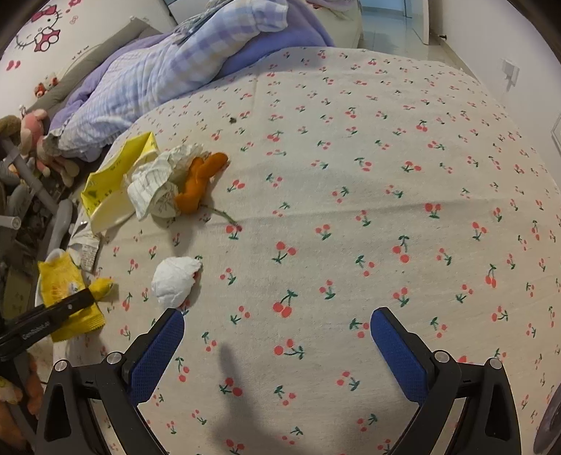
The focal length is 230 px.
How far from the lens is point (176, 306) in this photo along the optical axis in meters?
0.146

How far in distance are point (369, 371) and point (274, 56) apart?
0.416 meters

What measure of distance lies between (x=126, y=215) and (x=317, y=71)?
1.025ft

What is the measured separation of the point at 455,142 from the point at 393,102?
0.084m

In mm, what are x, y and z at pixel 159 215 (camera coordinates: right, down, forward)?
(-104, -12, 176)

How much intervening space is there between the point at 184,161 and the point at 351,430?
24.5cm

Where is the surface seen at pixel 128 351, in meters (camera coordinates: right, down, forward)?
(-0.060, 0.047, 0.063)

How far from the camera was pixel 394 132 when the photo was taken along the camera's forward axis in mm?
183

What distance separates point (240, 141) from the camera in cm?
22.0

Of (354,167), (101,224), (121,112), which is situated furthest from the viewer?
(121,112)

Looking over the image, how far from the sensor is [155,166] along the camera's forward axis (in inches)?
6.64

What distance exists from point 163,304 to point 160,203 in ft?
0.263

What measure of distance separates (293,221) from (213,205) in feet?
0.239

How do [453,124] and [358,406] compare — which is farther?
[453,124]

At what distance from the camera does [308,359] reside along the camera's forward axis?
0.116 m

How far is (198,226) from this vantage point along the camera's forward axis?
0.180 meters

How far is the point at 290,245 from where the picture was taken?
153 mm

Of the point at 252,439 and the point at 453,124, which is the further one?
the point at 453,124

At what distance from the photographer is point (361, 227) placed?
148 mm

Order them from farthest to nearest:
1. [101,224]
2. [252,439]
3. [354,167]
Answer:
[101,224]
[354,167]
[252,439]

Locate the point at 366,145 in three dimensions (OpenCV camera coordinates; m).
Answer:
(0.076, -0.075, 0.182)

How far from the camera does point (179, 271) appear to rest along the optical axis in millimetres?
147

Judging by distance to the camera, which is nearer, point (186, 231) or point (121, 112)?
point (186, 231)
